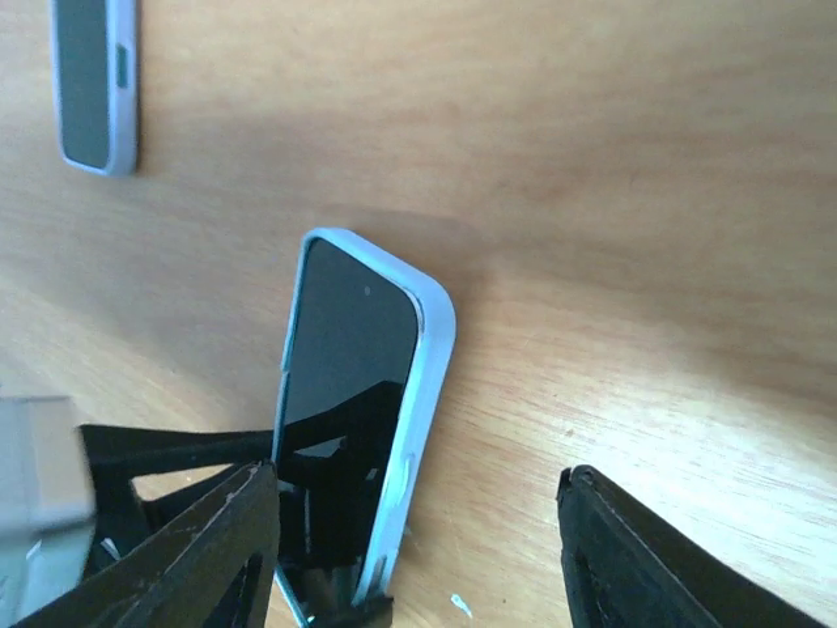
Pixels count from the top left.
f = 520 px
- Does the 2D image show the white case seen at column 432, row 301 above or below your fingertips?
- above
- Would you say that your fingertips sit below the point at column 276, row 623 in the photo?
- no
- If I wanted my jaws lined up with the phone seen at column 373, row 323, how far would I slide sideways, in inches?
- left: 0.5 in
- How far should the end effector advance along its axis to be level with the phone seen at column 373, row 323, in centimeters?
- 6.7 cm
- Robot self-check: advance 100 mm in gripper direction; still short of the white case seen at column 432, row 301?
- no
